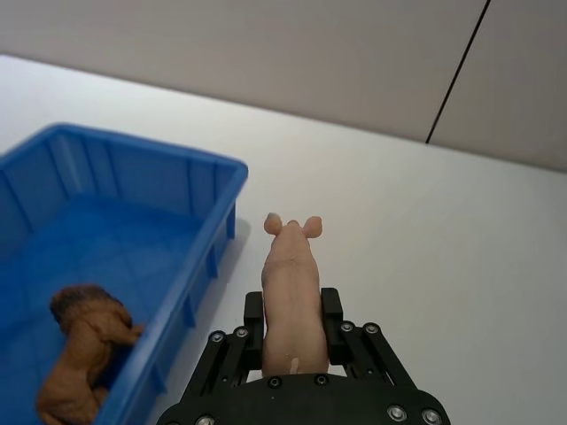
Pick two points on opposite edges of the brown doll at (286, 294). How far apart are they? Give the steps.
Actual size ≈ 2.6 cm
Edges: (263, 294), (319, 294)
Size in the image = 319 − 263 = 56 px
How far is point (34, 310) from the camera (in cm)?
24.6
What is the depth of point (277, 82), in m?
0.502
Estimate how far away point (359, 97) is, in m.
0.490
